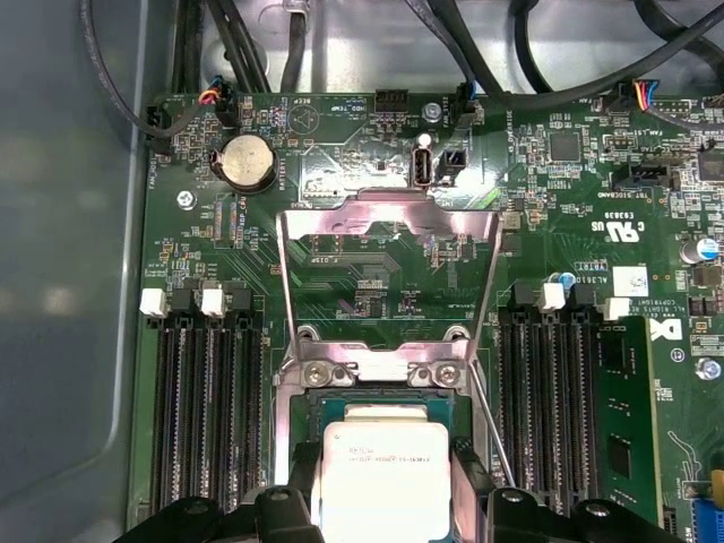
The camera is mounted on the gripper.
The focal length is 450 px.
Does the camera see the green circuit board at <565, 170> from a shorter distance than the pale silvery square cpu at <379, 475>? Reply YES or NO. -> NO.
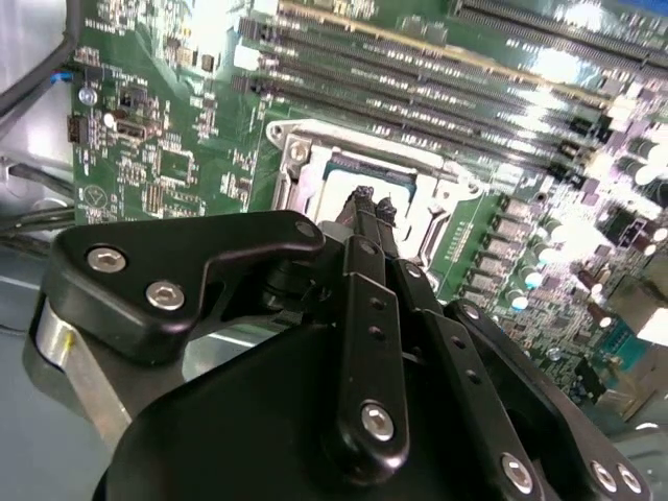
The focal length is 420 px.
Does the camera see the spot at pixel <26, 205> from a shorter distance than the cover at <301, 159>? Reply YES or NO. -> NO.
